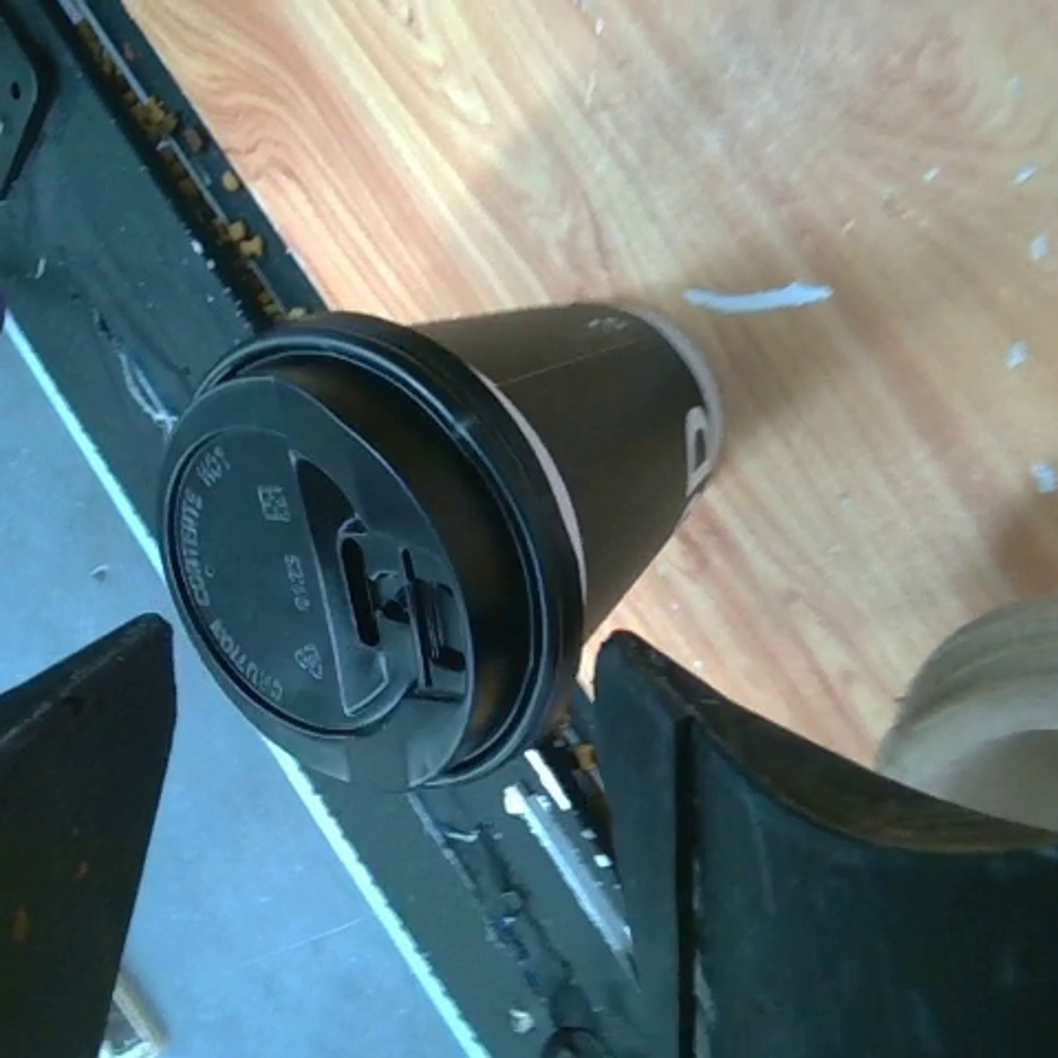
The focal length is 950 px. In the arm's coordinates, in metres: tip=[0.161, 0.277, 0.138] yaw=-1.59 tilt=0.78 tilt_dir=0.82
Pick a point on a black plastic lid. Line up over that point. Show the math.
Black plastic lid: pixel (373, 594)
Where the gripper would land: (401, 626)
Error right in the picture ~ -0.007 m
Error up in the picture ~ 0.004 m
Picture right, in the arm's axes = (cos(yaw), sin(yaw)) = (cos(-1.59), sin(-1.59)) = (-0.019, -1.000)
Picture up, in the arm's axes = (-sin(yaw), cos(yaw)) = (1.000, -0.019)
Move = error right * picture right + error up * picture up = -0.007 * (-0.019, -1.000) + 0.004 * (1.000, -0.019) = (0.004, 0.007) m
Goal = tip + move = (0.161, 0.277) + (0.004, 0.007) = (0.165, 0.284) m
Length of the move = sqrt(0.004**2 + 0.007**2) = 0.008 m
Lined up before the move (within 0.02 m)? 0.008 < 0.02, so yes
